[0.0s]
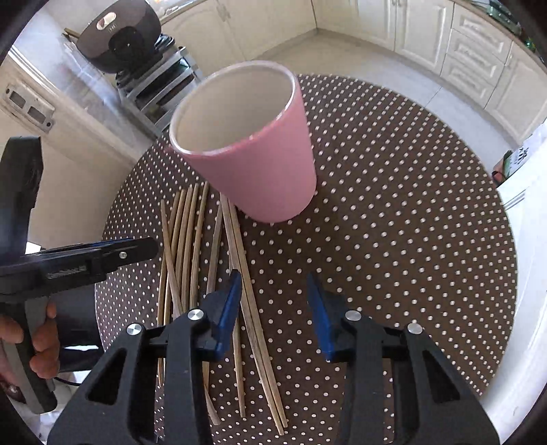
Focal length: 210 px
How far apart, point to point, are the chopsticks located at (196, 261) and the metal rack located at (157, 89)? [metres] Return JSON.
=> {"answer_m": 0.772}
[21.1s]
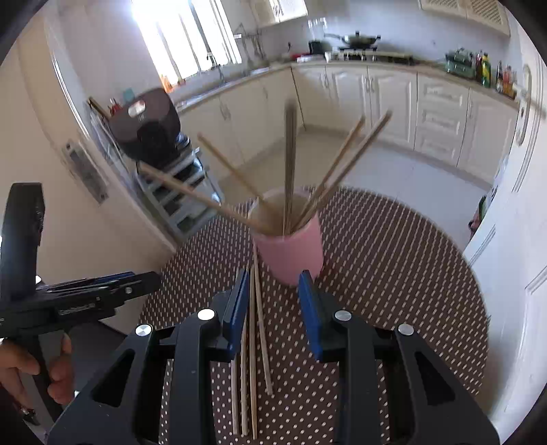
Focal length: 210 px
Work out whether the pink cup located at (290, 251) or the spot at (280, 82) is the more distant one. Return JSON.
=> {"answer": "spot at (280, 82)"}
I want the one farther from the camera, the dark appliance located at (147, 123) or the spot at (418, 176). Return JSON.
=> {"answer": "spot at (418, 176)"}
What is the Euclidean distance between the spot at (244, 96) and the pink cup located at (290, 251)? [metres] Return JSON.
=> {"answer_m": 1.644}
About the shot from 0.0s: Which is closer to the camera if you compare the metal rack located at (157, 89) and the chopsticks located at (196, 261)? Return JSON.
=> {"answer": "chopsticks"}
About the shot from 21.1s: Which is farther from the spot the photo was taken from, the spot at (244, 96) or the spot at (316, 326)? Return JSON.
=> {"answer": "spot at (244, 96)"}
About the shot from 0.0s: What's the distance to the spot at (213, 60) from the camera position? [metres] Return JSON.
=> {"answer_m": 1.126}
